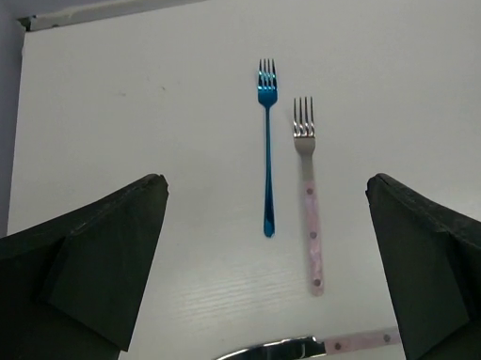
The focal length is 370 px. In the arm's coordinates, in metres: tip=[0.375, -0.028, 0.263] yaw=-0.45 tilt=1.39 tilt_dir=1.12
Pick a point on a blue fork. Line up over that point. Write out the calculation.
Blue fork: at (266, 73)
Spot straight below the gripper: (284, 273)
Gap right in the image: about -0.019 m
Gap up in the image: about 0.236 m
Image right, in the arm's axes = (cos(yaw), sin(yaw)) = (cos(-0.45), sin(-0.45)) = (0.900, -0.435)
Image up, in the arm's axes = (-sin(yaw), cos(yaw)) = (0.435, 0.900)
Move = gap right * image right + gap up * image up = -0.019 * (0.900, -0.435) + 0.236 * (0.435, 0.900) = (0.086, 0.221) m
Goal = tip + move = (0.375, -0.028) + (0.086, 0.221) = (0.461, 0.193) m
Length of the move = sqrt(0.086^2 + 0.221^2) = 0.237 m
Lined up already (within 0.02 m)? 0.237 >= 0.02, so no
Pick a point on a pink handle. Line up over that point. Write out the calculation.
Pink handle: at (317, 282)
Spot straight below the gripper: (284, 273)
Gap right in the image: about 0.032 m
Gap up in the image: about -0.009 m
Image right, in the arm's axes = (cos(yaw), sin(yaw)) = (cos(-0.45), sin(-0.45)) = (0.900, -0.435)
Image up, in the arm's axes = (-sin(yaw), cos(yaw)) = (0.435, 0.900)
Move = gap right * image right + gap up * image up = 0.032 * (0.900, -0.435) + (-0.009) * (0.435, 0.900) = (0.025, -0.022) m
Goal = tip + move = (0.375, -0.028) + (0.025, -0.022) = (0.400, -0.050) m
Length of the move = sqrt(0.025^2 + (-0.022)^2) = 0.033 m
Lined up already (within 0.02 m)? 0.033 >= 0.02, so no
